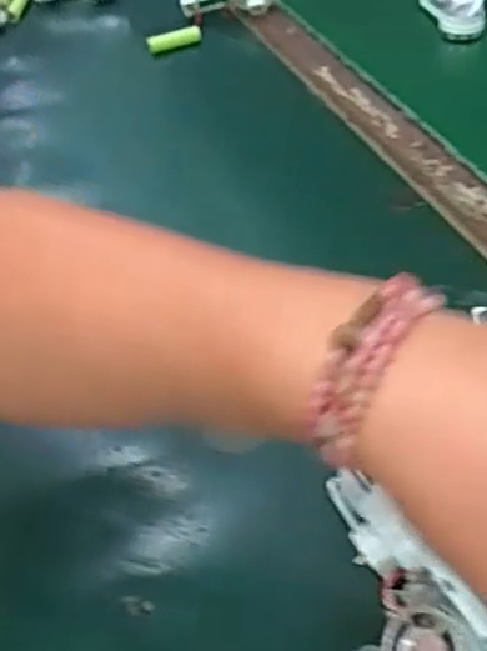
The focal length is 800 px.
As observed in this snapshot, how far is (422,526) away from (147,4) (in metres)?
0.752

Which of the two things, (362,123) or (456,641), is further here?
(362,123)

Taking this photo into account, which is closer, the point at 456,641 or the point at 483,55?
the point at 456,641

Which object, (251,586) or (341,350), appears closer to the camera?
(341,350)

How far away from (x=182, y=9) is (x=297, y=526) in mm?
605

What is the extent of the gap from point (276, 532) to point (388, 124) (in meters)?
0.377

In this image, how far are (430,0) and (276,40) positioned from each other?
0.155 metres

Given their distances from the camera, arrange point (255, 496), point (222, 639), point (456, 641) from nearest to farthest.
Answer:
point (456, 641)
point (222, 639)
point (255, 496)

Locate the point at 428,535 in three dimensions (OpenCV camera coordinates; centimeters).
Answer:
(5.2, 5.9, 22.5)

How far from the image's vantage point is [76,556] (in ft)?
1.304

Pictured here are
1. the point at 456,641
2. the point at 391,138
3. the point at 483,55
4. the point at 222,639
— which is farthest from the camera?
the point at 483,55

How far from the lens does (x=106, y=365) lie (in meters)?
0.291

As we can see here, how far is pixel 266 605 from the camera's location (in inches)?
14.45

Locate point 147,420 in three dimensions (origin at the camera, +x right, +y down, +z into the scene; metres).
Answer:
(-0.035, 0.035, 0.298)

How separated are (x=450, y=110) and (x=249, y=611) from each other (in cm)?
60.3

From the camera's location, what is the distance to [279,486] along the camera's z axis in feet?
1.318

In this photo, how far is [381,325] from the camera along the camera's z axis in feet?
0.755

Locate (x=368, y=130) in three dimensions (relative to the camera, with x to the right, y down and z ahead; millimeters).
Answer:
(102, -157, 645)

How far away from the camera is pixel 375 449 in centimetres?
22.2

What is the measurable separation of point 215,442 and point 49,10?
0.644 metres

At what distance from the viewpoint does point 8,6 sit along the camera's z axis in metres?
0.879

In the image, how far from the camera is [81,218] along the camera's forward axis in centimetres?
30.0

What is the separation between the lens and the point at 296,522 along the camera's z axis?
1.279 feet
